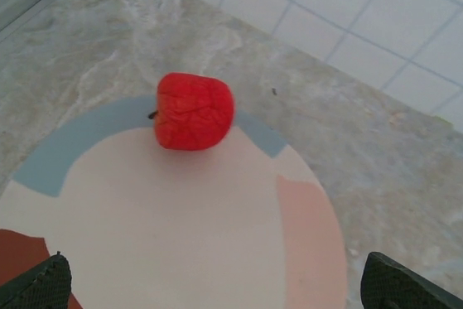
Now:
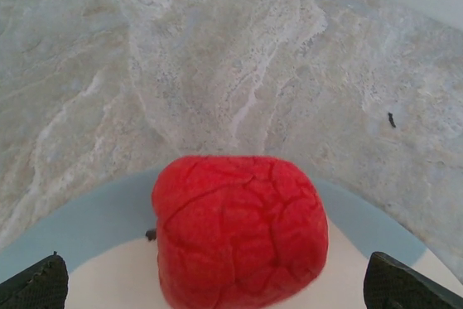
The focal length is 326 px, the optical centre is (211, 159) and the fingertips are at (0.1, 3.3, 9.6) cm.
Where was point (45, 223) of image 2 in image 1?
[87, 115]
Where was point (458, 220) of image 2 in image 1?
[305, 139]
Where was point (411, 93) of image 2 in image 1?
[285, 81]
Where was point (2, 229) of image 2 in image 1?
[61, 118]
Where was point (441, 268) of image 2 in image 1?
[297, 157]
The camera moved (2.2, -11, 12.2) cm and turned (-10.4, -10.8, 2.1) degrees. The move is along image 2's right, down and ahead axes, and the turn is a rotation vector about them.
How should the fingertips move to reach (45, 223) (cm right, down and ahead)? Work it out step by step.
Match in image 1: (87, 115)
Lens distortion: small
Without the rotation = (87, 115) rotated by (10.4, 10.8, -2.1) degrees = (147, 60)
Parallax in y = 60 − 223 = -163 px
Pixels from centre = 60 − 159 = -99 px
Depth = (focal length × move down − pixels from centre × move ahead) ÷ parallax = (326 × (-11) − (-99) × 12.2) ÷ (-163) = (-3586 − (-1207.8)) ÷ (-163) = -2378.2 ÷ (-163) = 14.6 cm
Right of the camera ≈ -7.6 cm
Down from the camera ≈ 2.9 cm
From the fingertips = (right, down, depth) − fingertips = (-7.6, 2.9, 14.6) − (0.1, 3.3, 9.6) = (-7.7, -0.4, 5.0) cm
Is that point where the fingertips would close? no
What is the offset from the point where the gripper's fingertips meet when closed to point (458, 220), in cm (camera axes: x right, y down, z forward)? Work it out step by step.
Match in image 1: (305, 139)
Lens distortion: small
Without the rotation = (305, 139) rotated by (10.4, 10.8, -2.1) degrees = (379, 69)
Parallax in y = 69 − 220 = -151 px
Pixels from centre = 69 − 159 = -90 px
Depth = (focal length × move down − pixels from centre × move ahead) ÷ parallax = (326 × (-11) − (-90) × 12.2) ÷ (-151) = (-3586 − (-1098)) ÷ (-151) = -2488 ÷ (-151) = 16.5 cm
Right of the camera ≈ 12.7 cm
Down from the camera ≈ 3.1 cm
From the fingertips = (right, down, depth) − fingertips = (12.7, 3.1, 16.5) − (0.1, 3.3, 9.6) = (12.6, -0.2, 6.9) cm
Is that point where the fingertips would close? no
